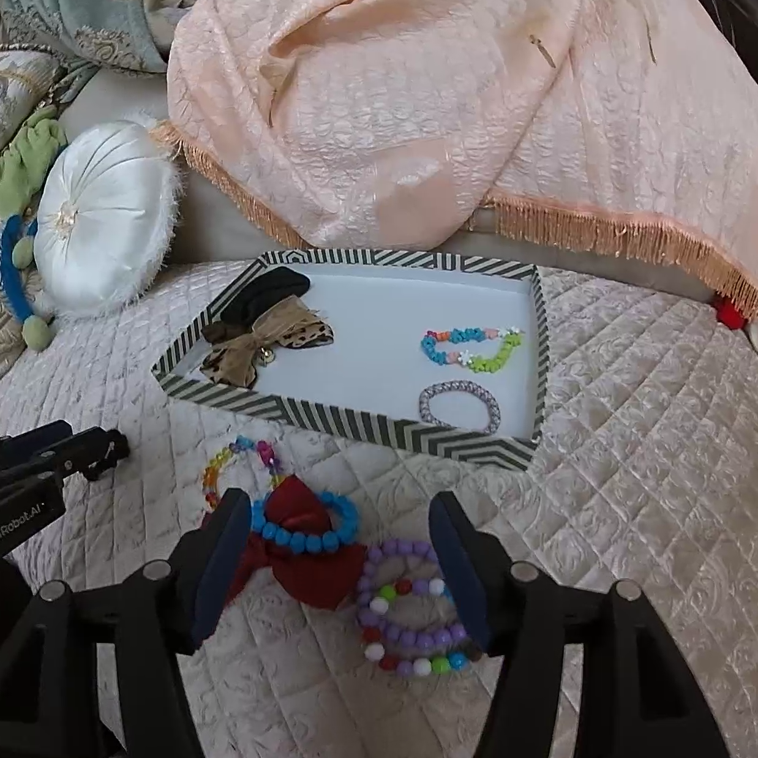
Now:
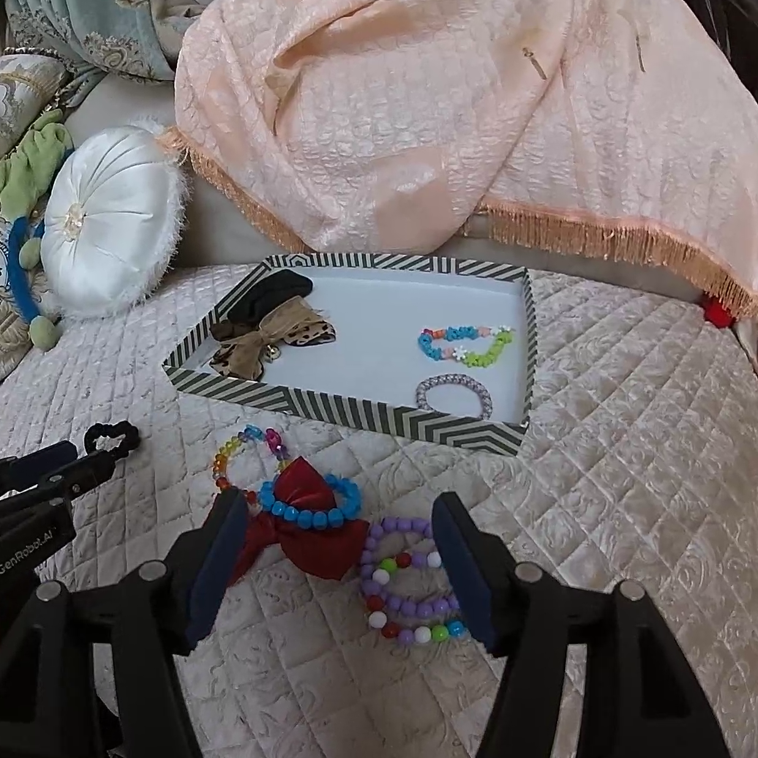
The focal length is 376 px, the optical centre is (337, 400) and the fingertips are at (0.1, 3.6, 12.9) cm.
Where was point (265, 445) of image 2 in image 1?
[258, 457]
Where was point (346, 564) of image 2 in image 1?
[342, 592]
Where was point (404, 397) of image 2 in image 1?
[406, 405]
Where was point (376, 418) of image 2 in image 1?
[376, 431]
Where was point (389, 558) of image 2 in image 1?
[388, 584]
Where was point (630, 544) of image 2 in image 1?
[643, 567]
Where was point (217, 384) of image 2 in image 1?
[208, 390]
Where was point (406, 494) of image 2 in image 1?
[407, 513]
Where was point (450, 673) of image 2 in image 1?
[451, 707]
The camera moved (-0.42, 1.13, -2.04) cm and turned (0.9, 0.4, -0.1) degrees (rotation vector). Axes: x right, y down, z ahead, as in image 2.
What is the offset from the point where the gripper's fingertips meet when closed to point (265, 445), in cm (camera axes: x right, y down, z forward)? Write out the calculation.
Match in image 1: (258, 457)
Lens distortion: small
With the camera's turn undone = (258, 457) rotated by (-0.9, -0.4, 0.1) degrees = (255, 463)
Disparity in y = 463 - 445 = 18 px
Pixels from centre = 463 - 400 = 63 px
Depth = (focal length × move down - pixels from centre × move ahead) / disparity = (376 × 1.13 - 63 × (-2.04)) / 18 = (424.88 - (-128.52)) / 18 = 553.4 / 18 = 30.7 cm
Right of the camera = (x - centre x) × depth / focal length = (265 - 337) × 30.7 / 376 = -5.9 cm
Down from the camera = (y - centre y) × depth / focal length = (445 - 400) × 30.7 / 376 = 3.7 cm
From the fingertips = (right, down, depth) - fingertips = (-5.9, 3.7, 30.7) - (0.1, 3.6, 12.9) = (-6.0, 0.1, 17.8) cm
Would closing now pinch that exact spot? no
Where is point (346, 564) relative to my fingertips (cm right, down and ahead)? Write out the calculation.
Match in image 1: (342, 592)
Lens distortion: too large to triangulate
Depth by eye ≈ 20.0 cm
Right of the camera ≈ 0.6 cm
Down from the camera ≈ 9.3 cm
From the fingertips = (right, down, depth) - fingertips = (0.6, 9.3, 20.0) - (0.1, 3.6, 12.9) = (0.5, 5.7, 7.1) cm
Would closing now pinch that exact spot? no
